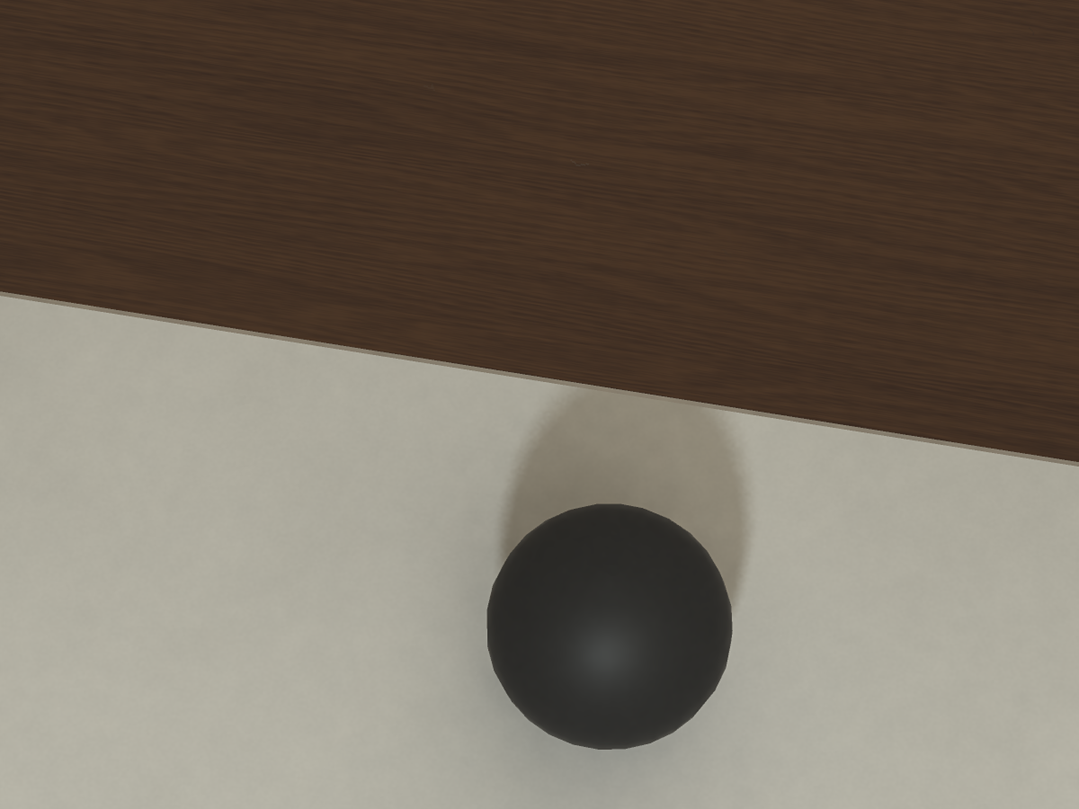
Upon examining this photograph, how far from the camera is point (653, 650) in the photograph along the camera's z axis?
0.615 m

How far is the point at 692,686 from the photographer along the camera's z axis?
2.040 ft

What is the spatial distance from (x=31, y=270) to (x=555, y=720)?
89.6 cm

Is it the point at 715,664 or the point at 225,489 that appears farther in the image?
the point at 225,489

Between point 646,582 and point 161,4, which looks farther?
point 161,4

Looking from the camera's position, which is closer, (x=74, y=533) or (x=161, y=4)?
(x=74, y=533)

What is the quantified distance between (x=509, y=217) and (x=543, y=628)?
89.5 centimetres

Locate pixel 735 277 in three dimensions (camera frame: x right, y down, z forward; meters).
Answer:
(0.075, -0.049, 1.494)

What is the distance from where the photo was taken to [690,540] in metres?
0.628

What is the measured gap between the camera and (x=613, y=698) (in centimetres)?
61.7

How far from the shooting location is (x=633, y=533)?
62.2 centimetres

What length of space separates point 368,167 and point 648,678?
91.4 centimetres

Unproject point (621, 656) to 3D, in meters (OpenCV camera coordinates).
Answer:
(0.013, 0.040, 0.614)

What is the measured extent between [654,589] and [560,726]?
28 mm

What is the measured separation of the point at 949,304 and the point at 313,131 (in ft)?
0.837

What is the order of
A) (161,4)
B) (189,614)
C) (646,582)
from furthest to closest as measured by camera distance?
(161,4) → (189,614) → (646,582)

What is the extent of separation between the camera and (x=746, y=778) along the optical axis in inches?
25.31

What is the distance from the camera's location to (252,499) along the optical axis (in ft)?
2.188

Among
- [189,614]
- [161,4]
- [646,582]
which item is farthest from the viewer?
[161,4]

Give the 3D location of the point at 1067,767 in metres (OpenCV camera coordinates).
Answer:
(0.087, 0.060, 0.645)

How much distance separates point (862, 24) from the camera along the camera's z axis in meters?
1.552

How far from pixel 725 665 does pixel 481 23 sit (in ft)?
3.085

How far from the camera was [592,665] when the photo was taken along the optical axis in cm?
61.5
